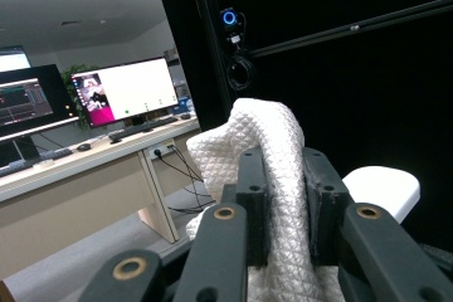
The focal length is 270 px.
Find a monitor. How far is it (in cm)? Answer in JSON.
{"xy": [126, 91], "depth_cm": 181.9}
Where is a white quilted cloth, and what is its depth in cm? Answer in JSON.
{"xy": [302, 285], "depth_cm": 7.9}
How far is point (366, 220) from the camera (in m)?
0.067
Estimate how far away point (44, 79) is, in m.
1.588
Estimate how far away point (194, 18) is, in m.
1.364
